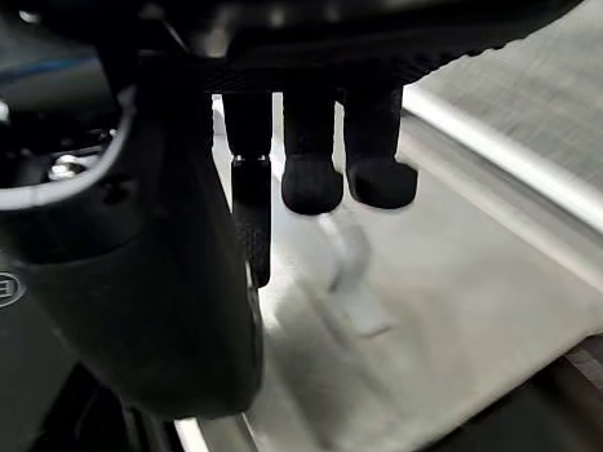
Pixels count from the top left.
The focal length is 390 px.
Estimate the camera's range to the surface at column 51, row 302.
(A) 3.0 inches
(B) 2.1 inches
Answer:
B
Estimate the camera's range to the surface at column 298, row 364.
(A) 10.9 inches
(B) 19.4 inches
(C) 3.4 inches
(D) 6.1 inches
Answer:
D
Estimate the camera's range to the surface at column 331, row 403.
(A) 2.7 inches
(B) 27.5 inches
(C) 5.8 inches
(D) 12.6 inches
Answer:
C
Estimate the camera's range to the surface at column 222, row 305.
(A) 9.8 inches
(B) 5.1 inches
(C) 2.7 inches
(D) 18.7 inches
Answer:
C
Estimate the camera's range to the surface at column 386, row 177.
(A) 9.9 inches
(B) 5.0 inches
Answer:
B
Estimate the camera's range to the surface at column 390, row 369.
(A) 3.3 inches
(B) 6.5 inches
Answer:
B
